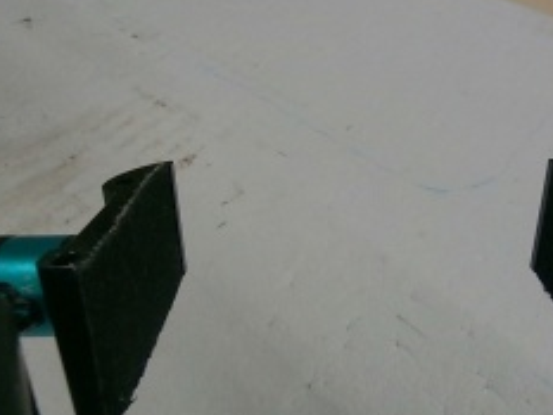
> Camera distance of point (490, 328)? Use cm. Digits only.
18.6
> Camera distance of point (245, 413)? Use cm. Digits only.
16.9
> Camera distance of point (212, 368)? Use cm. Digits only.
18.1
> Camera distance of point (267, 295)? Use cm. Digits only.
20.0
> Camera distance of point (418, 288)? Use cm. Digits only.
20.0
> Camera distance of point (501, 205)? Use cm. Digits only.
22.8
